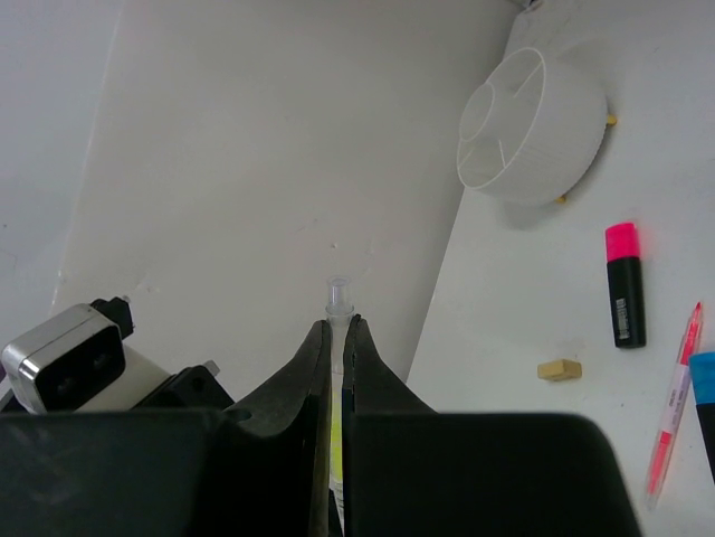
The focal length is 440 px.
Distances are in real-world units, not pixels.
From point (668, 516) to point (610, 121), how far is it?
34.0cm

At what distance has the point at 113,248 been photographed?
2.100 feet

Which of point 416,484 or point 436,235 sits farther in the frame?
point 436,235

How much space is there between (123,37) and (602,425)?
29.11 inches

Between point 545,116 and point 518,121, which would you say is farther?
point 518,121

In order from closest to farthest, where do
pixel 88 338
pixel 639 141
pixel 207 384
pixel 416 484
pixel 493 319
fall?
pixel 416 484 → pixel 88 338 → pixel 207 384 → pixel 639 141 → pixel 493 319

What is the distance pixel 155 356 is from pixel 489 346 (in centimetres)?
48.9

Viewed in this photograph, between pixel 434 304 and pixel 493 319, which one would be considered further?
pixel 434 304

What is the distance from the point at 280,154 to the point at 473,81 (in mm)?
334

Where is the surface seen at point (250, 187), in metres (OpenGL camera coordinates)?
(-0.164, 0.127, -0.667)

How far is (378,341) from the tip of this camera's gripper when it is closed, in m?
0.597

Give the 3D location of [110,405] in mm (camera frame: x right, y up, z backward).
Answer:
(-127, -68, -222)

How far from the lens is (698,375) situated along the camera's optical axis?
0.926ft

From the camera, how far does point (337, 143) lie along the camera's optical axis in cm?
68.4

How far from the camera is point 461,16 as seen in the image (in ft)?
2.284

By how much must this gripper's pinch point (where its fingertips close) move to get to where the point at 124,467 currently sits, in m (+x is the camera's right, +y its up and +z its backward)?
(-0.012, 0.005, 0.118)

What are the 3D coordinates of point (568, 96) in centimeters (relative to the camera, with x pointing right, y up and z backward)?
(19.1, 16.0, -40.0)

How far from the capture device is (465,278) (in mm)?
628

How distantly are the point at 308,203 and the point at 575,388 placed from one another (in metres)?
0.454

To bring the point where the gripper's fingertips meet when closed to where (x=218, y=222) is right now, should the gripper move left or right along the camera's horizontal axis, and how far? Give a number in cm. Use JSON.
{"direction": "left", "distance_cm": 20.7}

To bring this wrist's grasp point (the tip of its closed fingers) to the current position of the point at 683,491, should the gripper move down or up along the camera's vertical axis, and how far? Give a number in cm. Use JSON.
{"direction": "down", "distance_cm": 12.5}

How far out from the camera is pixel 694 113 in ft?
1.143

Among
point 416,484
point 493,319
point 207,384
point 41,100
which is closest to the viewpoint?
point 416,484

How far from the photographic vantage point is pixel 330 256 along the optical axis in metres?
0.704

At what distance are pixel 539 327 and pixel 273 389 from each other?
425 mm

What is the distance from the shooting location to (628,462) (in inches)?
12.88

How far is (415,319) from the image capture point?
0.743m
